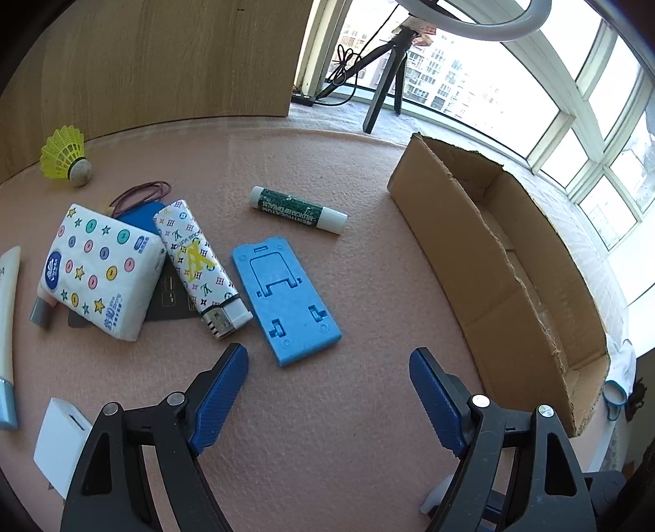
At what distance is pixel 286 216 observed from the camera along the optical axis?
0.559 feet

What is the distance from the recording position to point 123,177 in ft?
0.518

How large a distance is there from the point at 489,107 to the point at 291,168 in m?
0.684

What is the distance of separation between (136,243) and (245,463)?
0.116 metres

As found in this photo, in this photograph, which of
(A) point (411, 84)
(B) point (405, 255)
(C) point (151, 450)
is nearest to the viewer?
(C) point (151, 450)

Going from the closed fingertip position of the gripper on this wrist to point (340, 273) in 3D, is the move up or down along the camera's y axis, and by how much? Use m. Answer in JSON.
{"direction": "up", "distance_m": 0.038}

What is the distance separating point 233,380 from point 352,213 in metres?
0.151

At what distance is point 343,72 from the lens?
30.4 centimetres

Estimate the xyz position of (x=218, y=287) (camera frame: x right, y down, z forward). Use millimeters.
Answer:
(-55, 4, 118)

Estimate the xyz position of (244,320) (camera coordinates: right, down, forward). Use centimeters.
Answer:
(-4.2, 2.0, 11.9)

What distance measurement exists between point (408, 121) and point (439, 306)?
0.425 meters

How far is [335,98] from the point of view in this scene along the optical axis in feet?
1.205

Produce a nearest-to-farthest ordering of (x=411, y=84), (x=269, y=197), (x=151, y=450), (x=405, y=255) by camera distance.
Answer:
1. (x=151, y=450)
2. (x=269, y=197)
3. (x=405, y=255)
4. (x=411, y=84)

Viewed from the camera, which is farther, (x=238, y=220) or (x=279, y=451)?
(x=238, y=220)

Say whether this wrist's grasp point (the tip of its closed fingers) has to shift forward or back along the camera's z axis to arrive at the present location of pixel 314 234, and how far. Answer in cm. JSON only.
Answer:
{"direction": "forward", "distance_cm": 4.3}

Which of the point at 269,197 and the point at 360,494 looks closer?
the point at 360,494

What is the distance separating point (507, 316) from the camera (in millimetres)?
121

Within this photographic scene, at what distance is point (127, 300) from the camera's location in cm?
8.7

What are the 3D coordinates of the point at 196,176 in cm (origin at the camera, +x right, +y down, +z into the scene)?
(-11.1, -8.6, 17.7)

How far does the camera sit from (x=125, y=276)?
0.289ft

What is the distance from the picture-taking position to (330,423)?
0.362 ft

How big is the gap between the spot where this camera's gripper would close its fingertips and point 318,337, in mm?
9

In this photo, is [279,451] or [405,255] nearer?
[279,451]

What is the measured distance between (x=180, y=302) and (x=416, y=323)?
14.3 centimetres

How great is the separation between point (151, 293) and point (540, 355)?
0.700ft

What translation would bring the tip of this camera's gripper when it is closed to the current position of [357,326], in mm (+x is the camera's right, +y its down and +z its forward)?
(16, -7, 13)

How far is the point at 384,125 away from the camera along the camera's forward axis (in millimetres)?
355
